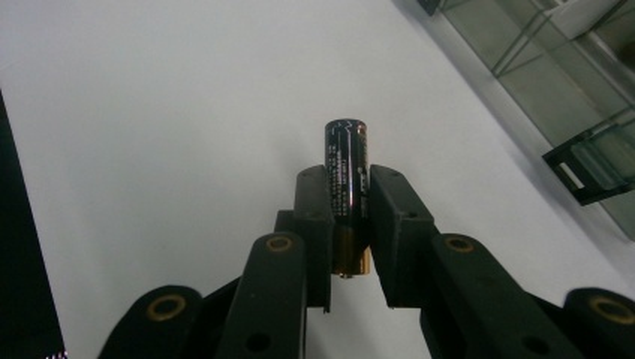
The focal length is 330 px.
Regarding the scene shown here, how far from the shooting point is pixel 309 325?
0.132 meters

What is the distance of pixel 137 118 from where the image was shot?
0.160m

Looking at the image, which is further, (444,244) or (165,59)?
(165,59)

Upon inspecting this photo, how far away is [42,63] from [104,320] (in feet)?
0.448

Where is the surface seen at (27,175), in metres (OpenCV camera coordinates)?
(-0.135, -0.002, 0.151)

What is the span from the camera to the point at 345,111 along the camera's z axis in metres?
0.161

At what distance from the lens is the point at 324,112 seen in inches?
6.32

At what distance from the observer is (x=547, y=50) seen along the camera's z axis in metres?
0.129

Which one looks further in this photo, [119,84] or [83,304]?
[119,84]

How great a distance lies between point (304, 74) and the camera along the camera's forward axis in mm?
167

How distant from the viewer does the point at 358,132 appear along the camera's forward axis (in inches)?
3.88

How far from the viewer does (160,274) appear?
13.8cm

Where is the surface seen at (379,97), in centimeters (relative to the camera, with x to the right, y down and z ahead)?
(3.1, -4.1, 16.3)

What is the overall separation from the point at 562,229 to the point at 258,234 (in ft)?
0.438

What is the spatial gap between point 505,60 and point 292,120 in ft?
0.342

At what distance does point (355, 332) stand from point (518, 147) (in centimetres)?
11.4

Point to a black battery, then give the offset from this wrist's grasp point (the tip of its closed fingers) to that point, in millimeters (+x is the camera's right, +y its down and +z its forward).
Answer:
(345, 175), offset (-1, -8, -17)

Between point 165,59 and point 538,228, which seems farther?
point 165,59
